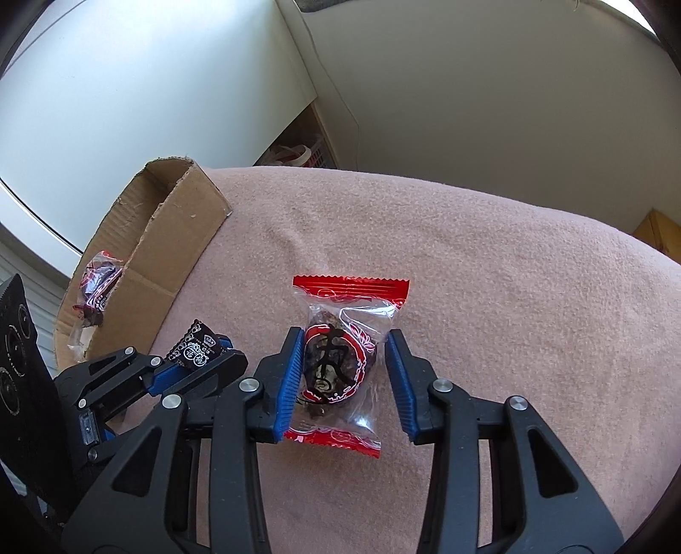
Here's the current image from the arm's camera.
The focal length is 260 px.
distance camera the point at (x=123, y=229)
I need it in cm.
About 24.8 cm
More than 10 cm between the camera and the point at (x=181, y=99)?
Yes
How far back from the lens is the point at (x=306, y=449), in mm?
About 116 mm
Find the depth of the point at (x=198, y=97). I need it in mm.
About 332 mm
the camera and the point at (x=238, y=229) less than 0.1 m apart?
No
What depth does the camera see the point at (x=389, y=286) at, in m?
About 0.117 m
